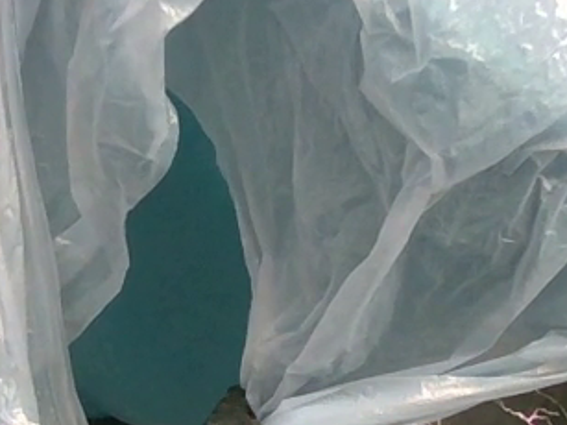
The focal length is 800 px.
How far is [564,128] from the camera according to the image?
0.316ft

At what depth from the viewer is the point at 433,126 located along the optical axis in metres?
0.10

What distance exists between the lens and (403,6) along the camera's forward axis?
0.10 metres

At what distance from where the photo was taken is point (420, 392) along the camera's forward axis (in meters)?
0.11

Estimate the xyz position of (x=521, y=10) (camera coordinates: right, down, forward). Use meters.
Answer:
(0.027, -0.023, 0.094)

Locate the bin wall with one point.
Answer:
(170,307)

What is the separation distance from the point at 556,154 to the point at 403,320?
3.1 centimetres

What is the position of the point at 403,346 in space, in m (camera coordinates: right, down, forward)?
(0.017, 0.020, 0.115)

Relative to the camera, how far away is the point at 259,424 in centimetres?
11.9

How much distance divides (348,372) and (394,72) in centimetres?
4.4

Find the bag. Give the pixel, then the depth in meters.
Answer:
(466, 139), 0.099 meters

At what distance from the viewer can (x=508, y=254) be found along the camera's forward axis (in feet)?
0.35

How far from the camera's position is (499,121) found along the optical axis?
0.318 ft

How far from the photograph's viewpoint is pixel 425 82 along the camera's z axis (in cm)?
10.0
